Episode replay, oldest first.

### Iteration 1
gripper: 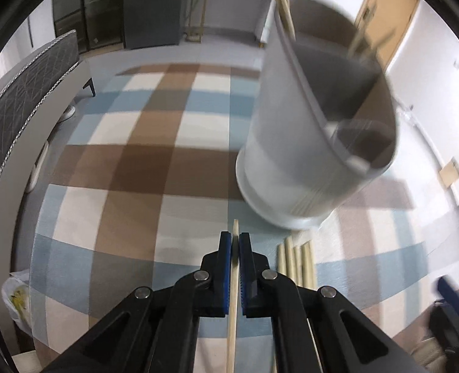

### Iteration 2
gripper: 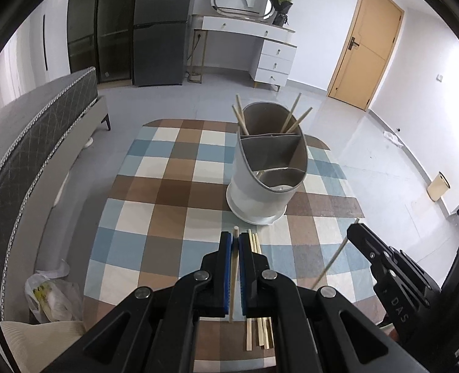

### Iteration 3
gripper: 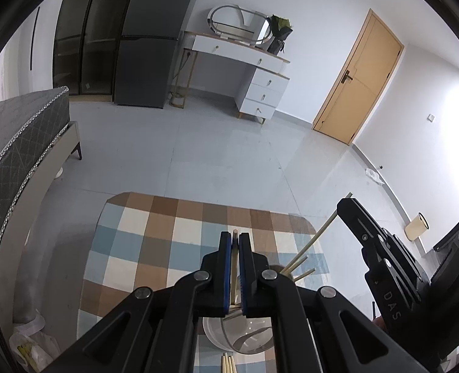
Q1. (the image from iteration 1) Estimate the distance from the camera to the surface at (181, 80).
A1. ~30.8 centimetres

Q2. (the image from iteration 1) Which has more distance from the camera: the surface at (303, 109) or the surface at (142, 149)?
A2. The surface at (142, 149)

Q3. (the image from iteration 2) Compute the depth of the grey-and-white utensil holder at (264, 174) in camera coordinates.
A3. ~25.7 centimetres

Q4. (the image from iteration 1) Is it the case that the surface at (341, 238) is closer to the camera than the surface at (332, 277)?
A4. No

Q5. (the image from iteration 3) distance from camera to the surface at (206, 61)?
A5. ~167.8 centimetres

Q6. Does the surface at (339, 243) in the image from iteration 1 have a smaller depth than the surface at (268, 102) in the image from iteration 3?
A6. Yes

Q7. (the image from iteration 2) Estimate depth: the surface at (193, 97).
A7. ~142.3 centimetres

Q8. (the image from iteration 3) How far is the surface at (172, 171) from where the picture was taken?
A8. ~101.6 centimetres

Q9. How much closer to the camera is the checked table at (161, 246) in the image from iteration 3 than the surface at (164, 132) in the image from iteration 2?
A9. 11.6 centimetres

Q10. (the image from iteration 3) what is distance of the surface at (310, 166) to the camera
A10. ~158.8 centimetres

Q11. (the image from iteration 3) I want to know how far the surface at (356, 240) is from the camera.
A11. ~109.2 centimetres

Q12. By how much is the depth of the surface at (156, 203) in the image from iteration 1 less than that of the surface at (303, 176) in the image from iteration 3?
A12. 124.8 centimetres

